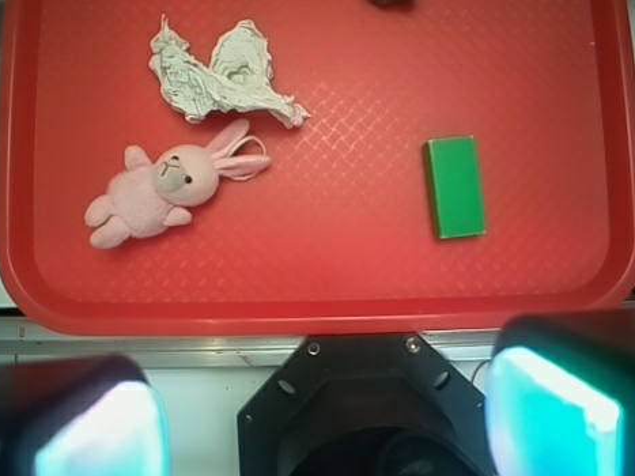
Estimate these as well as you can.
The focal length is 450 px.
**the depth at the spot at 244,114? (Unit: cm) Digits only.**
28.5

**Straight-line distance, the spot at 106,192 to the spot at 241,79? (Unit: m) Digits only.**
0.112

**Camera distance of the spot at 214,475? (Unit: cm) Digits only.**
28.9

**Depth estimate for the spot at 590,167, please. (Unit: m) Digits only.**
0.285

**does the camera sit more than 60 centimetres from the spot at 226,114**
no

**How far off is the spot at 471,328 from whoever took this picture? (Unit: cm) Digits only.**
28.1

